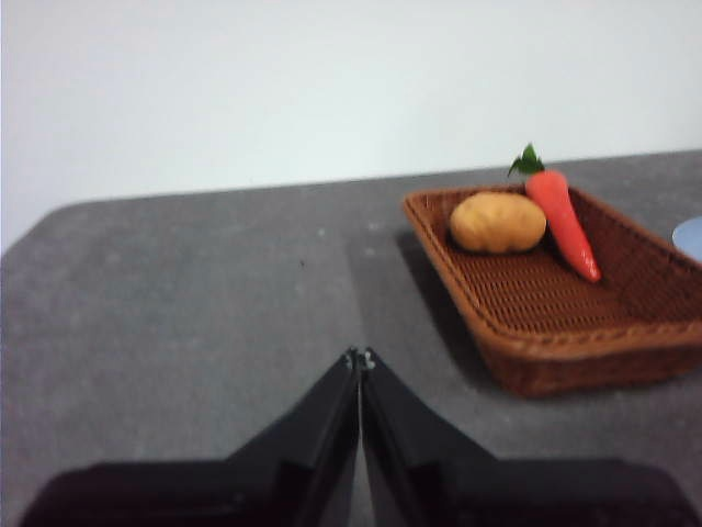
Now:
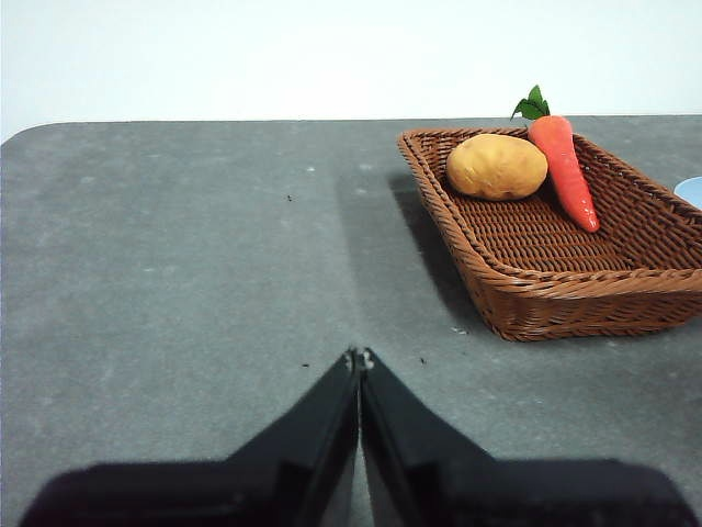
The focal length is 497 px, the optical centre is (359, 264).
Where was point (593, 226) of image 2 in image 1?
[595, 276]
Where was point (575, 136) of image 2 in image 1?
[571, 189]
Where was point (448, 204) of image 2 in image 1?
[449, 267]
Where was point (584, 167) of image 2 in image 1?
[582, 218]
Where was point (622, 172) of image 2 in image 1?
[618, 223]
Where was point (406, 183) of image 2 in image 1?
[413, 241]
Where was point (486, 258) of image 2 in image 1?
[489, 322]
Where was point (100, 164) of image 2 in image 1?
[124, 240]
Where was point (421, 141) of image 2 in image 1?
[424, 202]
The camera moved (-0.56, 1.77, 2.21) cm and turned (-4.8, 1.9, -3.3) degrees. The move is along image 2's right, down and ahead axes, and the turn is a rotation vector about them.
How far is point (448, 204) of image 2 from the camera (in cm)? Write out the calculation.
Same point in image 1: (449, 267)
Lens distortion: small
Corrected for the turn = (449, 267) rotated by (4.8, -1.9, 3.3) degrees = (433, 230)
Parallax in y = 230 - 204 = 26 px
Pixels from centre = 230 - 264 = -34 px
Depth = (focal length · move down - pixels from centre · move ahead) / parallax = (497 · 1.77 - (-34) · 2.21) / 26 = (879.69 - (-75.14)) / 26 = 954.83 / 26 = 36.7 cm
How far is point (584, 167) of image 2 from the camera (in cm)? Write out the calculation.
Same point in image 1: (582, 218)
Lens distortion: small
Corrected for the turn = (582, 218) rotated by (4.8, -1.9, 3.3) degrees = (568, 189)
Parallax in y = 189 - 167 = 22 px
Pixels from centre = 189 - 264 = -75 px
Depth = (focal length · move down - pixels from centre · move ahead) / parallax = (497 · 1.77 - (-75) · 2.21) / 22 = (879.69 - (-165.75)) / 22 = 1045.44 / 22 = 47.5 cm
